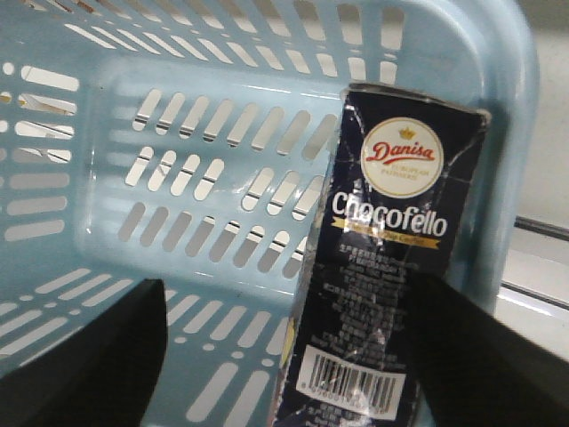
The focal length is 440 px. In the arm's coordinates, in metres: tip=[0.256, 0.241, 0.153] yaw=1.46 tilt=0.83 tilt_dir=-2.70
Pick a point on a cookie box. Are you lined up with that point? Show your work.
Cookie box: at (391, 268)
Going straight down, the gripper lands at: (306, 312)
Error right in the picture ≈ 0.026 m
Error up in the picture ≈ 0.012 m
Picture right, in the arm's axes = (cos(yaw), sin(yaw)) = (cos(1.46), sin(1.46)) = (0.111, 0.994)
Picture up, in the arm's axes = (-sin(yaw), cos(yaw)) = (-0.994, 0.111)
Move = error right * picture right + error up * picture up = 0.026 * (0.111, 0.994) + 0.012 * (-0.994, 0.111) = (-0.009, 0.027) m
Goal = tip + move = (0.256, 0.241) + (-0.009, 0.027) = (0.247, 0.268) m
Length of the move = sqrt((-0.009)^2 + 0.027^2) = 0.028 m
Lined up (within 0.02 m)? 0.028 >= 0.02, so no
